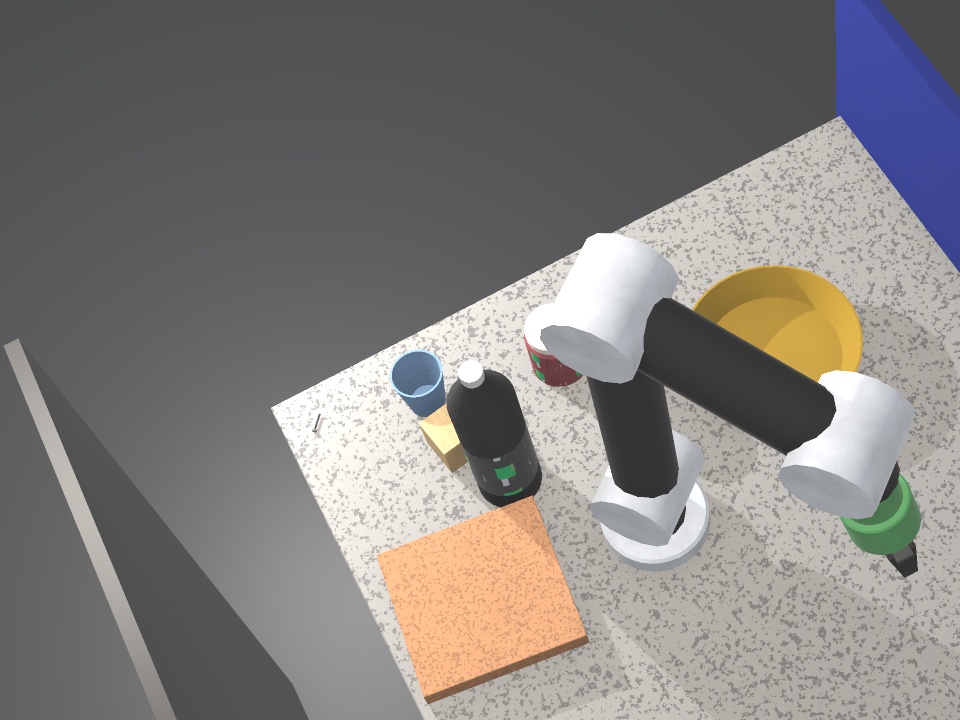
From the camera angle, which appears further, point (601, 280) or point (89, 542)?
point (89, 542)

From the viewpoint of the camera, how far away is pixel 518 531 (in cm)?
247.0

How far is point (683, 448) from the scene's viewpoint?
2.338 metres

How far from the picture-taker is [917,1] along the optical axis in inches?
154.59

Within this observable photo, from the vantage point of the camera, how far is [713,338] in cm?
195.3

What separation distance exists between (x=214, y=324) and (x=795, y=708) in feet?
6.063

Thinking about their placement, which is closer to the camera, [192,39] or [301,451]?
[301,451]

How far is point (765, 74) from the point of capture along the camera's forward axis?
3.904 metres

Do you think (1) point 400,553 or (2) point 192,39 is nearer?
(1) point 400,553

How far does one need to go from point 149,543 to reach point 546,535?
53.3 cm

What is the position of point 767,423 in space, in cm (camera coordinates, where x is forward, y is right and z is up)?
(195.7, 29.9, -6.6)

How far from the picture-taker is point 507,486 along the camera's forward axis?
8.073 feet

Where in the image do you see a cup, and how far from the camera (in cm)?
(419, 381), 261.7 cm

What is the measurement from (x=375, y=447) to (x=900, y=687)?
772mm

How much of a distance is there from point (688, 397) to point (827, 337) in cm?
63.4

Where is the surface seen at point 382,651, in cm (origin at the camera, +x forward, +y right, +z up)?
(344.4, -17.8, -53.3)

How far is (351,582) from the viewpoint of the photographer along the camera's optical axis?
11.548 feet

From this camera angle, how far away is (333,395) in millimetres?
2648
